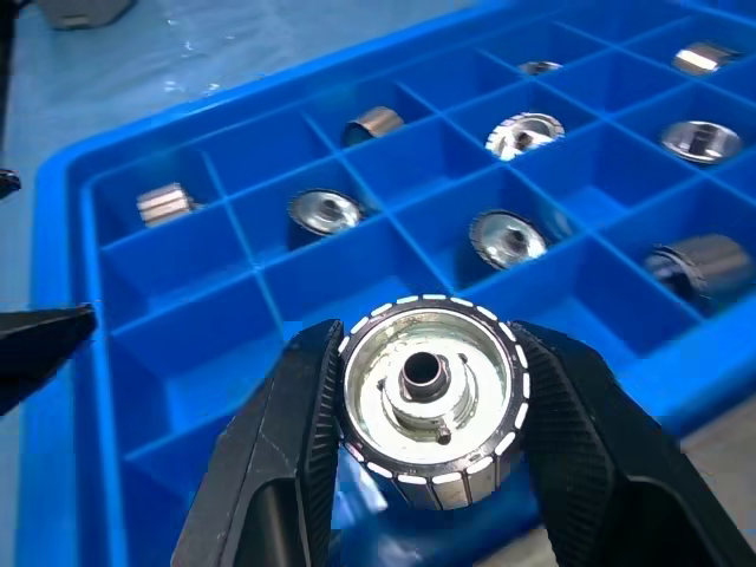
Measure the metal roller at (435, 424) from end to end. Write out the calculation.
Real size ≈ 3.9 cm
Edge pixels: (433, 294), (437, 509)
Apparent size = √((437 - 433)² + (509 - 294)²) = 215 px
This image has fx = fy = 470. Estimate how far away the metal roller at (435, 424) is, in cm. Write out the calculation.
Depth = focal length × real size / apparent size = 470 × 3.9 / 215 = 8.5 cm
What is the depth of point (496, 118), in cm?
24.7
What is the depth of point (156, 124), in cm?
22.2
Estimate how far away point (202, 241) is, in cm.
21.2
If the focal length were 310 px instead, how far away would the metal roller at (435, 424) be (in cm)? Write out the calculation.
Depth = focal length × real size / apparent size = 310 × 3.9 / 215 = 5.6 cm
